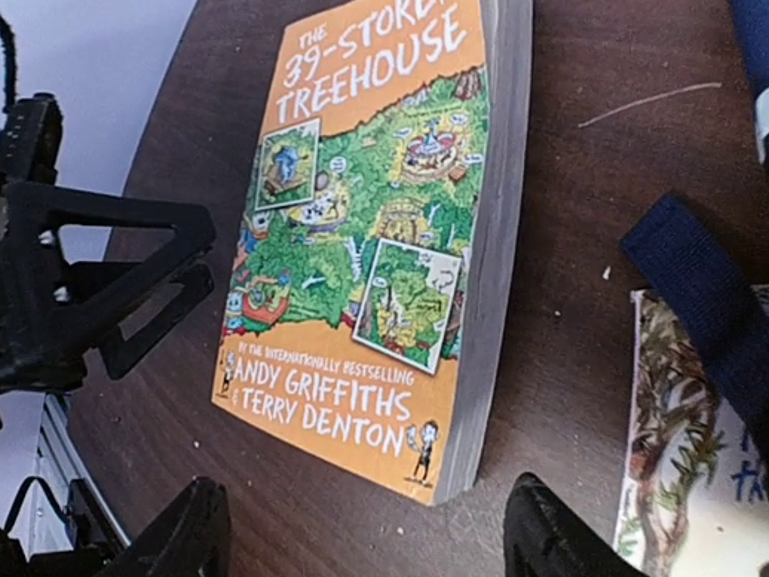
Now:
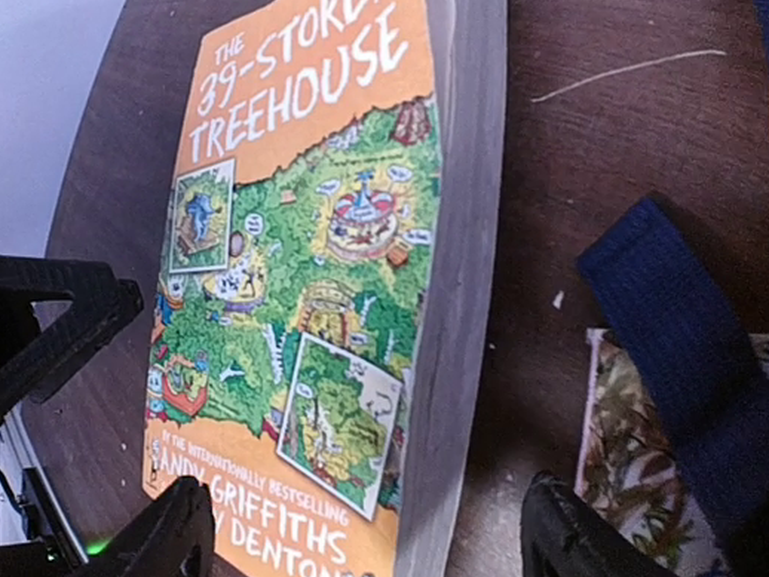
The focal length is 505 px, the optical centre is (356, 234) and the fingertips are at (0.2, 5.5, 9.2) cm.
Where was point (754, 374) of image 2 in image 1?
[757, 311]
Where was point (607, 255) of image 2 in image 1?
[642, 236]
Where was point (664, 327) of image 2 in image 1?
[689, 280]
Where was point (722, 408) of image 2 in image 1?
[736, 336]
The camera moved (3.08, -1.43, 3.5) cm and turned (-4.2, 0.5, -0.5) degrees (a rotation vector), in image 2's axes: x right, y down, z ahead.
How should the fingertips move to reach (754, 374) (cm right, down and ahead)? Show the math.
Match in image 1: (757, 311)
Lens distortion: too large to triangulate
Depth by eye ≈ 7.3 cm
Right of the camera ≈ 7.7 cm
Down from the camera ≈ 2.7 cm
From the fingertips = (right, down, depth) - fingertips = (7.7, 2.7, 7.3) - (0.2, 5.5, 9.2) = (7.5, -2.8, -1.9) cm
Would the fingertips close on that exact spot? no
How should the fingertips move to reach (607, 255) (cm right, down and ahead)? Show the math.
Match in image 1: (642, 236)
Lens distortion: significant, but it mostly cancels in the depth
Corrected for the turn = (642, 236) rotated by (4.2, -0.5, 0.5) degrees = (637, 201)
Shift in y = 201 - 255 = -54 px
Pixels from centre = 201 - 234 = -33 px
Depth = (focal length × move down - pixels from centre × move ahead) / shift = (505 × (-1.43) - (-33) × 3.5) / (-54) = (-722.15 - (-115.5)) / (-54) = -606.65 / (-54) = 11.2 cm
Right of the camera ≈ 6.1 cm
Down from the camera ≈ 0.5 cm
From the fingertips = (right, down, depth) - fingertips = (6.1, 0.5, 11.2) - (0.2, 5.5, 9.2) = (5.9, -5.0, 2.0) cm
Would the fingertips close on that exact spot? no
